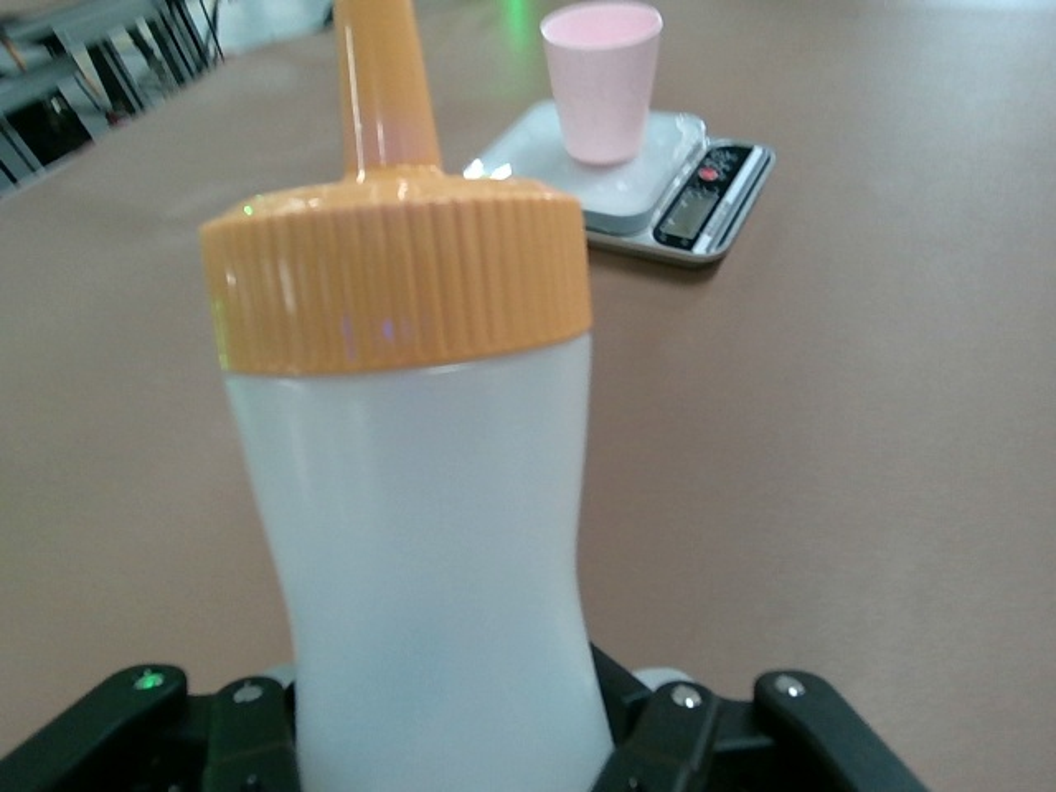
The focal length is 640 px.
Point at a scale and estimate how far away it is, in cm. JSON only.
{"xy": [677, 205], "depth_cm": 43.7}
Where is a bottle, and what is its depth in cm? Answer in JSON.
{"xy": [401, 306], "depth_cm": 7.1}
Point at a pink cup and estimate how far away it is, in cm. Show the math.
Pixel: (606, 116)
Edge pixels: (551, 82), (652, 82)
Apparent span = 652 − 551 = 101 px
Physical span ≈ 6.5 cm
Depth = focal length × physical span / apparent span = 640 × 6.5 / 101 = 41.2 cm
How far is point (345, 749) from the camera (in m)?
0.092
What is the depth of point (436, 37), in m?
0.775
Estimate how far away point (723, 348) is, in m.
0.370
